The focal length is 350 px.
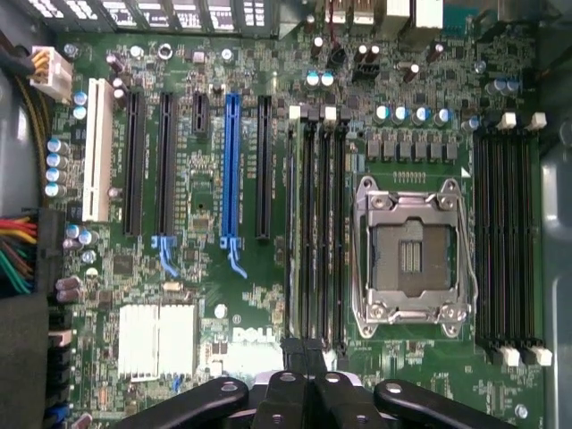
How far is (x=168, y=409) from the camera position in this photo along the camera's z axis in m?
0.081

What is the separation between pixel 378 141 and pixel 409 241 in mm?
69

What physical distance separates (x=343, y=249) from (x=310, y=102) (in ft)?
0.326

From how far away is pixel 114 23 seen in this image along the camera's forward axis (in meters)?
0.221

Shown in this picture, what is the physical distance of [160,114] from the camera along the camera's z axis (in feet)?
0.721

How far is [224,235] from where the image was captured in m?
0.217

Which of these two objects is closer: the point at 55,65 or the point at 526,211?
the point at 55,65

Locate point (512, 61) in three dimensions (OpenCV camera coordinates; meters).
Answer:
(0.158, -0.110, 0.242)

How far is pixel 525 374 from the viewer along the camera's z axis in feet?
0.757

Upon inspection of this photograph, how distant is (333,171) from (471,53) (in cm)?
12.8

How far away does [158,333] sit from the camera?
212mm

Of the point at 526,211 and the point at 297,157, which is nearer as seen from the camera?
the point at 297,157

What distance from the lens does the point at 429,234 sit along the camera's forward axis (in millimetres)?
229

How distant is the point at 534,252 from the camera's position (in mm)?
233

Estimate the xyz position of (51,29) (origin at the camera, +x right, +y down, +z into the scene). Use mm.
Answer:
(-151, -123, 225)

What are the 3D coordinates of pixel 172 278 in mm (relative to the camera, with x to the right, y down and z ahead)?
(-71, 38, 222)

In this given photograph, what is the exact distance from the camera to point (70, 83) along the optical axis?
22.1 centimetres

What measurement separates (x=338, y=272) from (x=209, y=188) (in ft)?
0.323

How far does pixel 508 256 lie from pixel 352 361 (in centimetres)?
12.4

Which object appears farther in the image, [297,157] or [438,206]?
[438,206]

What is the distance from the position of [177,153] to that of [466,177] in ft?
0.629
